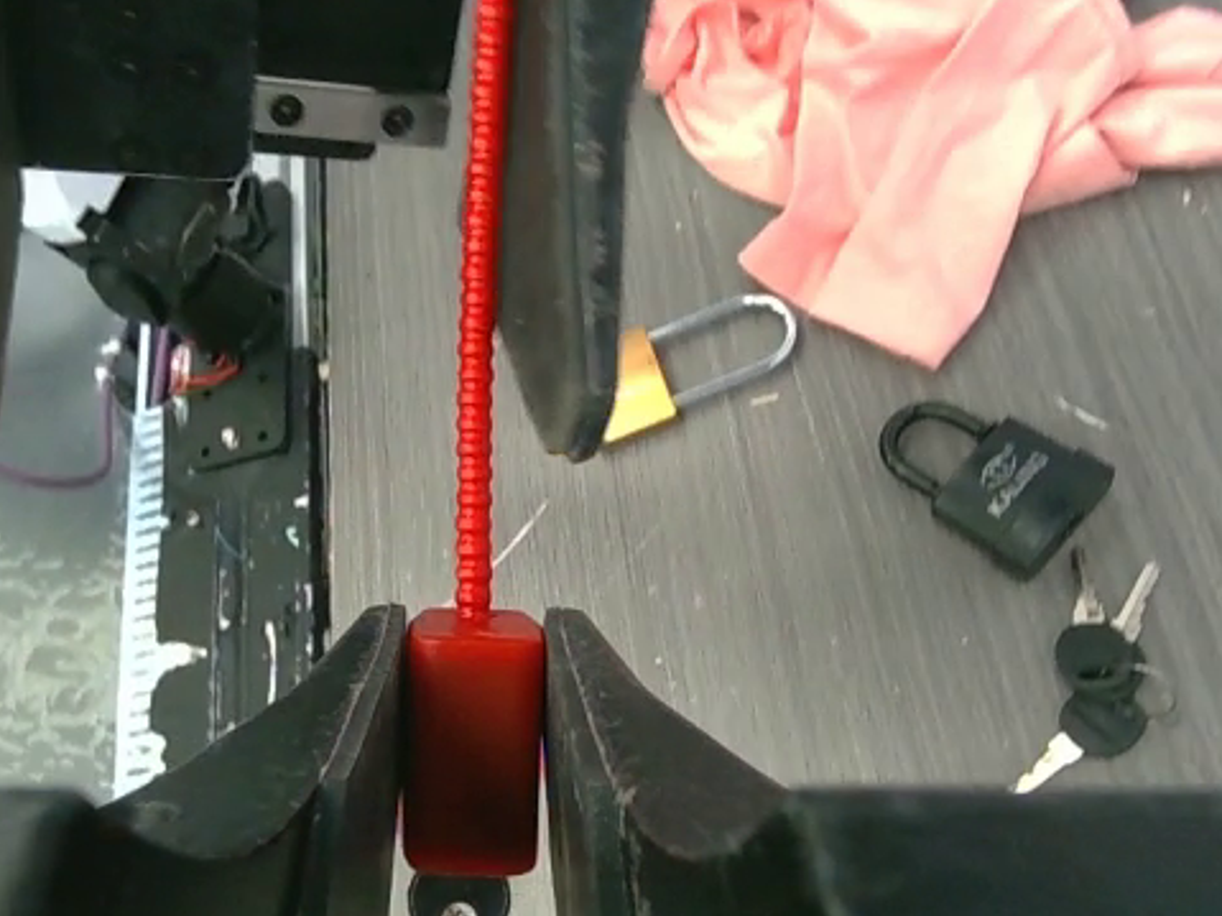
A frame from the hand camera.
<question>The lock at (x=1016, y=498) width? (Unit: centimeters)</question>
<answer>5.3</answer>
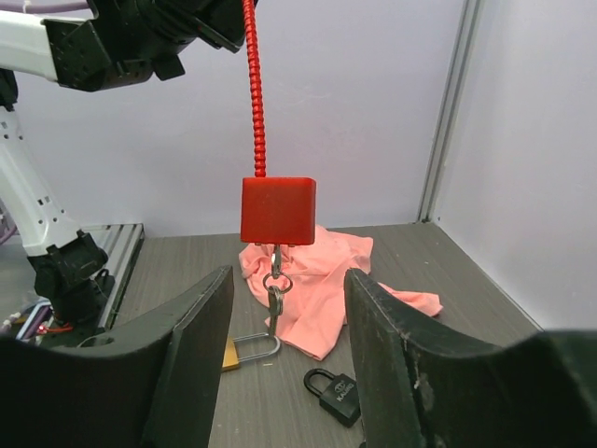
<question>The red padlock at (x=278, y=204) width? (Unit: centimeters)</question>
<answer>3.0</answer>
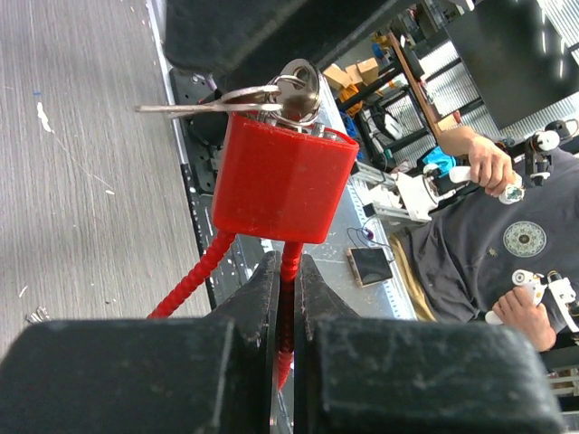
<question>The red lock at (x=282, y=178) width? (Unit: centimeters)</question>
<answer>3.2</answer>
